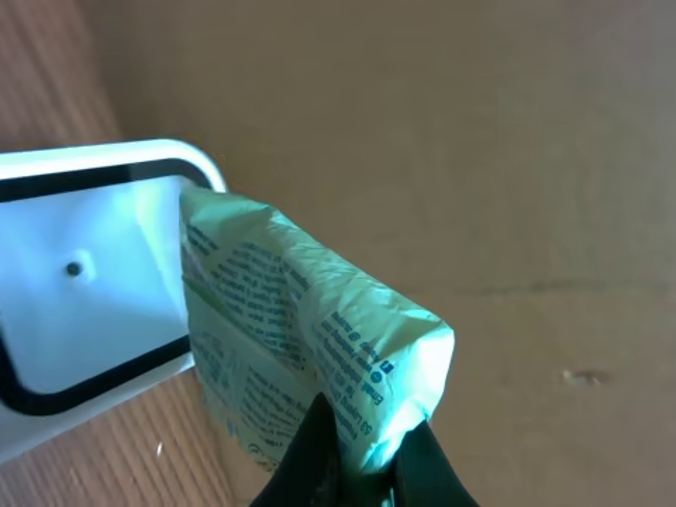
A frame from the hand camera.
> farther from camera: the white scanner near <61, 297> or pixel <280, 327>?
the white scanner near <61, 297>
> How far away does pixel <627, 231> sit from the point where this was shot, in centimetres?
17.5 centimetres
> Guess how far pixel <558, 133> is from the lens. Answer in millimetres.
177 millimetres
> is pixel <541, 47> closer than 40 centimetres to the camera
yes
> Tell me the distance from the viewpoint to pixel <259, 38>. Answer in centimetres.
22.5 centimetres
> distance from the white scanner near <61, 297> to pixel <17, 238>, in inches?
0.8 inches
